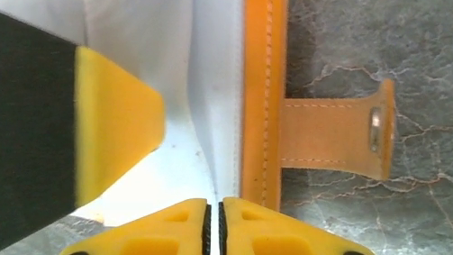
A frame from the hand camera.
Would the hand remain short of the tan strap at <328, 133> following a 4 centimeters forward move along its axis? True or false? False
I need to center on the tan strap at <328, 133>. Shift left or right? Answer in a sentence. The side of the gripper that the tan strap at <328, 133> is on is the right.
